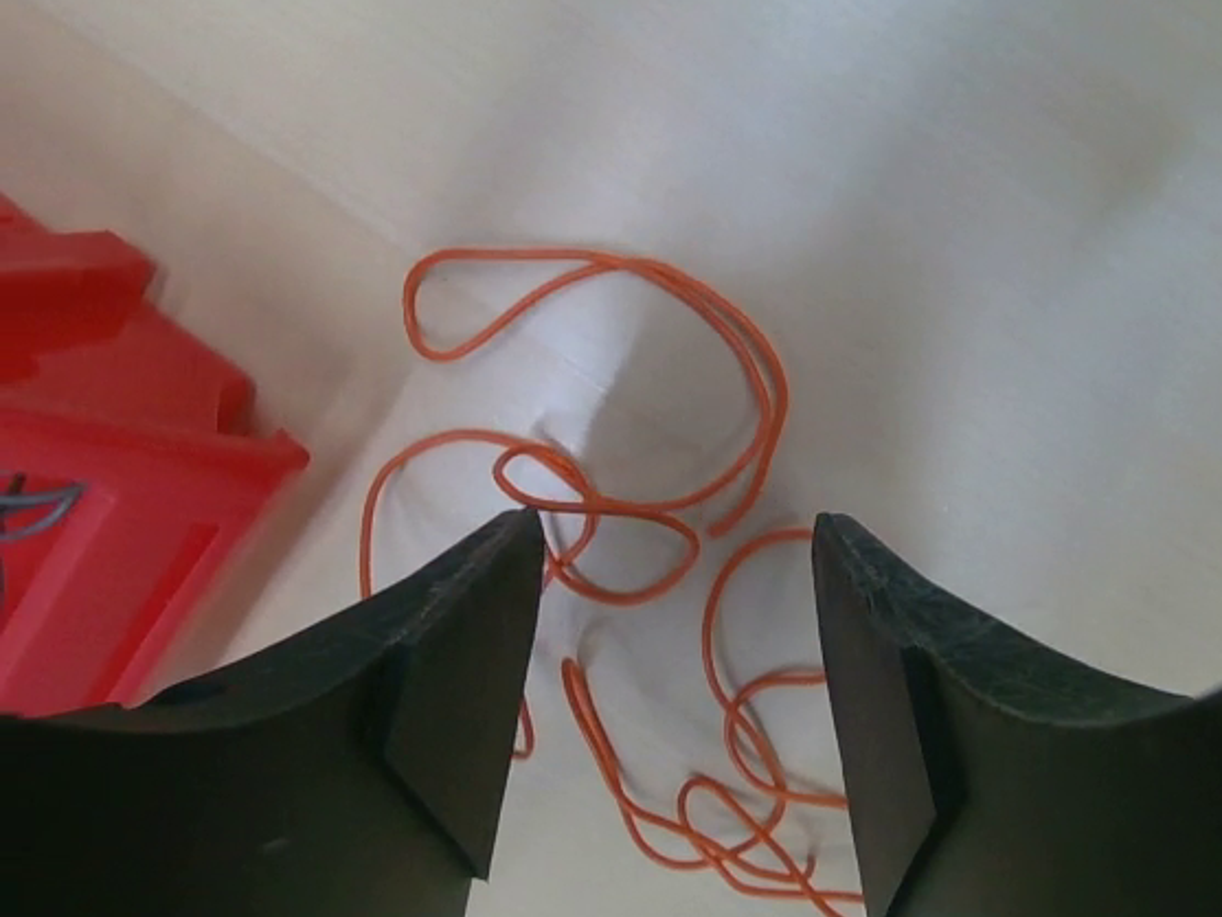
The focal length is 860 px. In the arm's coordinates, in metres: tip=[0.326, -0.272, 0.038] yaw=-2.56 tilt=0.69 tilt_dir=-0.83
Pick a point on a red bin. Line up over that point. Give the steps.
Red bin: pixel (132, 531)
Going straight down, the gripper lands at: (694, 489)
Error right in the image ≈ -0.084 m
Error up in the image ≈ 0.003 m
Image right, in the arm's axes = (cos(yaw), sin(yaw)) = (cos(-2.56), sin(-2.56)) = (-0.836, -0.549)
Image up, in the arm's axes = (-sin(yaw), cos(yaw)) = (0.549, -0.836)
Move = error right · image right + error up · image up = -0.084 · (-0.836, -0.549) + 0.003 · (0.549, -0.836) = (0.072, 0.044) m
Target = tip + move = (0.326, -0.272) + (0.072, 0.044) = (0.398, -0.228) m
Length of the move = √(0.072² + 0.044²) = 0.084 m
Lined up before moving (within 0.02 m)? 0.084 ≥ 0.02, so no
